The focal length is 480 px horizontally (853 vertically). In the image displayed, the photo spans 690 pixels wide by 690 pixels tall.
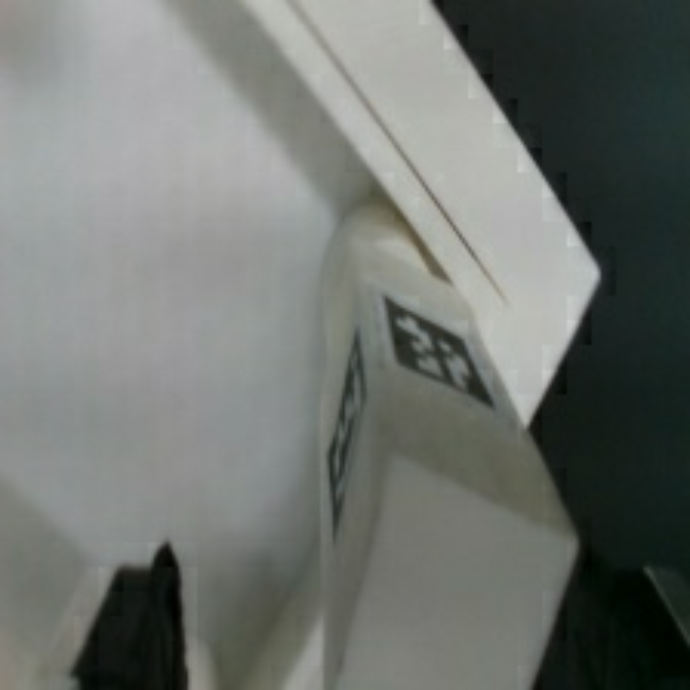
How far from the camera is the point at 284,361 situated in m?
0.163

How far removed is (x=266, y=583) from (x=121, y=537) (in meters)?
0.051

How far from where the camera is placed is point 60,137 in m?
0.141

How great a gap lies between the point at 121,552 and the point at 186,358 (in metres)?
0.048

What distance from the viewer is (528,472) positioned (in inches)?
3.22

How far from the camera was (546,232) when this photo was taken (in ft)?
0.446

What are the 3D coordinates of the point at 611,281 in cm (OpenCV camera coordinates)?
(9.3, -1.2, 17.4)

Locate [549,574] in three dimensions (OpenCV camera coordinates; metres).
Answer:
(0.031, 0.021, 0.076)

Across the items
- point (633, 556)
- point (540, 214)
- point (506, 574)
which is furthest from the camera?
point (633, 556)

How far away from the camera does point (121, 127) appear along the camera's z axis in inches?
5.62

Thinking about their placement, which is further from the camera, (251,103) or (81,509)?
(81,509)

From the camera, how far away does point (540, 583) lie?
0.077 m

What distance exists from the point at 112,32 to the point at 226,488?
0.088 metres

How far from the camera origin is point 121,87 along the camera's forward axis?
0.141 meters

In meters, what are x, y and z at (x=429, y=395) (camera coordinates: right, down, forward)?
(0.014, 0.006, 0.086)

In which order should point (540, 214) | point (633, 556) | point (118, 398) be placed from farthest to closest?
point (633, 556) → point (118, 398) → point (540, 214)

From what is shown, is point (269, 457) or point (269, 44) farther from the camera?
point (269, 457)

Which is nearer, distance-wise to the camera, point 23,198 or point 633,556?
point 23,198

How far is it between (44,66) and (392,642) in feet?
0.429

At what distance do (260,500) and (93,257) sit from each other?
0.070 metres

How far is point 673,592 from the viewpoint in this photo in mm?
73

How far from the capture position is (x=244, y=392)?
0.164 m

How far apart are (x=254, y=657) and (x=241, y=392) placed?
0.203ft
